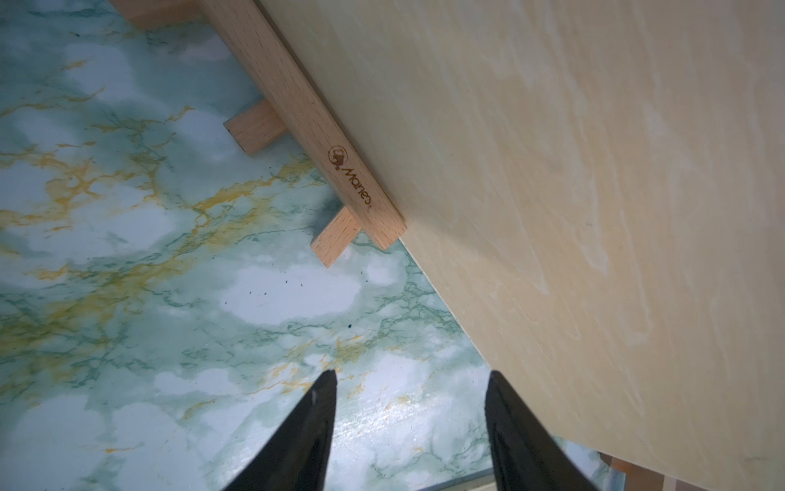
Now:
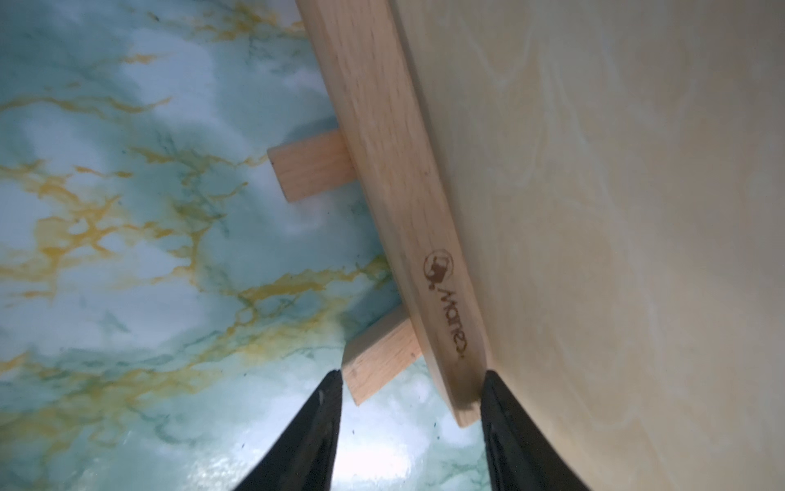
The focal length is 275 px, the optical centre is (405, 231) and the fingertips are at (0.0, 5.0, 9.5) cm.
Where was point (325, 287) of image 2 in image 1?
[252, 192]
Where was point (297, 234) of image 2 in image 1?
[221, 160]
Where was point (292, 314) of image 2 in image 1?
[234, 214]
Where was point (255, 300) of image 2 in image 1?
[205, 209]
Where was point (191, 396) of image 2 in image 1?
[181, 276]
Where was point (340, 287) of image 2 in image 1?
[263, 190]
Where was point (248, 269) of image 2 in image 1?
[193, 189]
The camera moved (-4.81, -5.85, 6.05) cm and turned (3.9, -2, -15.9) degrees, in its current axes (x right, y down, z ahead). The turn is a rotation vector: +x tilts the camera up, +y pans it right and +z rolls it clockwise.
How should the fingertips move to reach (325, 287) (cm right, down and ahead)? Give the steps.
In image 1: (252, 192)
Lens distortion: small
Corrected for the turn = (252, 192) rotated by (-3.9, 2, 15.9) degrees = (279, 173)
Shift in y = 173 - 287 = -114 px
Pixels from centre = 173 - 231 = -58 px
Depth = (focal length * move down - pixels from centre * move ahead) / shift = (275 * (-5.85) - (-58) * 6.05) / (-114) = (-1608.75 - (-350.9)) / (-114) = -1257.85 / (-114) = 11.0 cm
Right of the camera ≈ -3.2 cm
Down from the camera ≈ 2.1 cm
From the fingertips = (right, down, depth) - fingertips = (-3.2, 2.1, 11.0) - (0.0, 5.0, 9.5) = (-3.2, -2.9, 1.5) cm
Between the fingers? no
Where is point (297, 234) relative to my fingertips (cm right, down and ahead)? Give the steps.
In image 1: (221, 160)
Lens distortion: small
Corrected for the turn = (221, 160) rotated by (-3.9, 2, 15.9) degrees = (261, 137)
Shift in y = 137 - 234 = -97 px
Pixels from centre = 137 - 231 = -94 px
Depth = (focal length * move down - pixels from centre * move ahead) / shift = (275 * (-5.85) - (-94) * 6.05) / (-97) = (-1608.75 - (-568.7)) / (-97) = -1040.05 / (-97) = 10.7 cm
Right of the camera = (x - centre x) * depth / focal length = (297 - 405) * 10.7 / 275 = -4.2 cm
Down from the camera = (y - centre y) * depth / focal length = (234 - 231) * 10.7 / 275 = 0.1 cm
From the fingertips = (right, down, depth) - fingertips = (-4.2, 0.1, 10.7) - (0.0, 5.0, 9.5) = (-4.2, -4.9, 1.2) cm
Between the fingers? no
